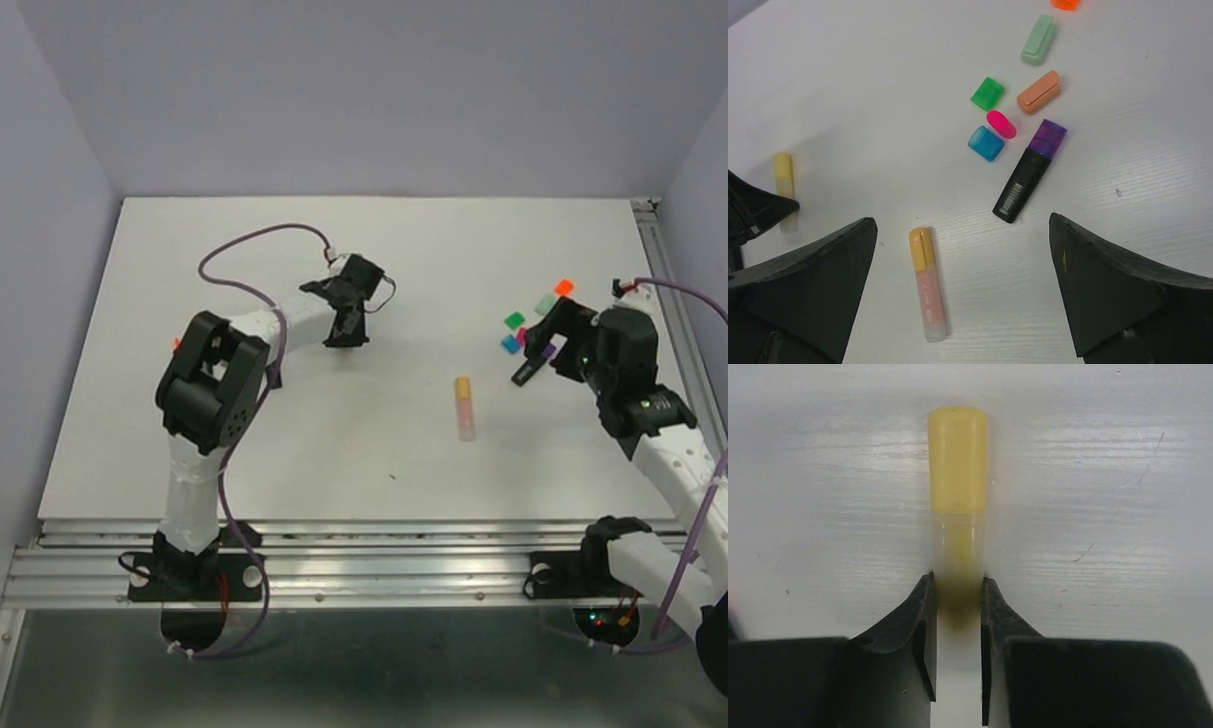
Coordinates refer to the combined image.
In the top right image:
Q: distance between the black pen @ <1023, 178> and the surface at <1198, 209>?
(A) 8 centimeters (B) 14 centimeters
B
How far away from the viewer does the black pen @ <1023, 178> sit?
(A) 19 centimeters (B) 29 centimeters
B
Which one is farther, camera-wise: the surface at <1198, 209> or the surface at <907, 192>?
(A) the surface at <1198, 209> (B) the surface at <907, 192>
B
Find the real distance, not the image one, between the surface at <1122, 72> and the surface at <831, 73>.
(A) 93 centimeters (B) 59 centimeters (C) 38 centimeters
C
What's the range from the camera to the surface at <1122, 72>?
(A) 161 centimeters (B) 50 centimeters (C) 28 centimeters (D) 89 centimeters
C
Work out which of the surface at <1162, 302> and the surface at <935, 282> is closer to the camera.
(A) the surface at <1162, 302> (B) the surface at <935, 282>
A
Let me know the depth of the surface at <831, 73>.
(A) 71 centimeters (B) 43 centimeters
B
